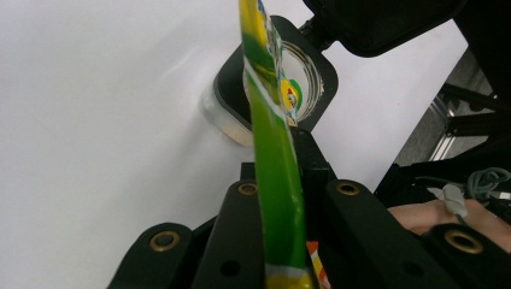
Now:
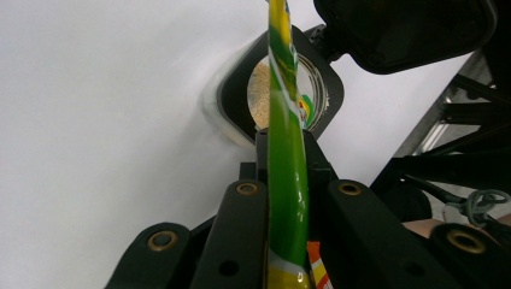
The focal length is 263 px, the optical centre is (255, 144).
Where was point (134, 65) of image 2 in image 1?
[136, 70]
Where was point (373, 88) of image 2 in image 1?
[369, 88]
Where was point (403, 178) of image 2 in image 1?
[411, 181]
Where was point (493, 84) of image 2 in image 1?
[495, 95]
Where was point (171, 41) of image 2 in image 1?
[171, 48]
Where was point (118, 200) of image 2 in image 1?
[121, 202]
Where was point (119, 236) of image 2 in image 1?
[122, 240]
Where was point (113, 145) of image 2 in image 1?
[117, 146]
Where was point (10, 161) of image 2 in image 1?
[17, 164]
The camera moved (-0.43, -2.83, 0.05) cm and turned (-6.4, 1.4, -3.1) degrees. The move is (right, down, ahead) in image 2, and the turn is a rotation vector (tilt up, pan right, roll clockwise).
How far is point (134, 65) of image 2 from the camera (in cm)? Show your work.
In image 1: (136, 70)
Lens distortion: small
Corrected for the turn = (136, 70) rotated by (6.4, -1.4, 3.1) degrees = (128, 29)
Parallax in y = 29 - 65 = -36 px
Pixels from centre = 29 - 144 = -115 px
Depth = (focal length * move down - pixels from centre * move ahead) / parallax = (263 * (-2.83) - (-115) * 0.05) / (-36) = (-744.29 - (-5.75)) / (-36) = -738.54 / (-36) = 20.5 cm
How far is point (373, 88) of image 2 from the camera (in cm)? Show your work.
In image 1: (369, 88)
Lens distortion: small
Corrected for the turn = (369, 88) rotated by (6.4, -1.4, 3.1) degrees = (368, 63)
Parallax in y = 63 - 88 = -25 px
Pixels from centre = 63 - 144 = -81 px
Depth = (focal length * move down - pixels from centre * move ahead) / parallax = (263 * (-2.83) - (-81) * 0.05) / (-25) = (-744.29 - (-4.05)) / (-25) = -740.24 / (-25) = 29.6 cm
